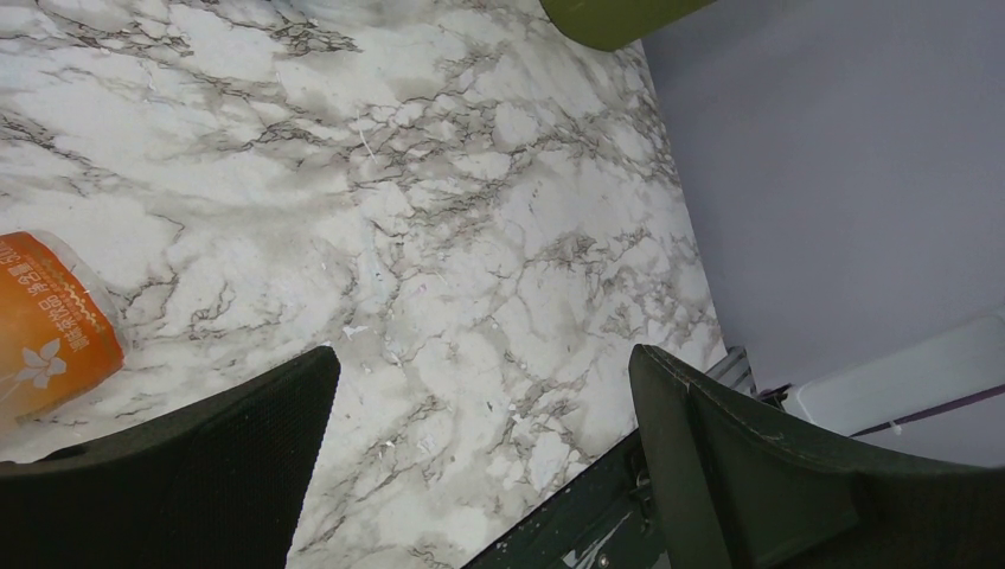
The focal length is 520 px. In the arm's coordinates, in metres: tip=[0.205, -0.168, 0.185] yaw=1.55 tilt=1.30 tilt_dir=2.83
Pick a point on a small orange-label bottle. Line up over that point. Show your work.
Small orange-label bottle: pixel (61, 337)
Where the gripper would land: (244, 398)
Gap right in the picture ≈ -0.085 m
Gap up in the picture ≈ 0.011 m
Picture right, in the arm's axes = (cos(yaw), sin(yaw)) = (cos(1.55), sin(1.55)) = (0.021, 1.000)
Picture up, in the arm's axes = (-sin(yaw), cos(yaw)) = (-1.000, 0.021)
Move = gap right * picture right + gap up * picture up = -0.085 * (0.021, 1.000) + 0.011 * (-1.000, 0.021) = (-0.013, -0.085) m
Target = tip + move = (0.205, -0.168) + (-0.013, -0.085) = (0.192, -0.253) m
Length of the move = sqrt((-0.013)^2 + (-0.085)^2) = 0.086 m
Lined up before moving (within 0.02 m)? 0.086 >= 0.02, so no
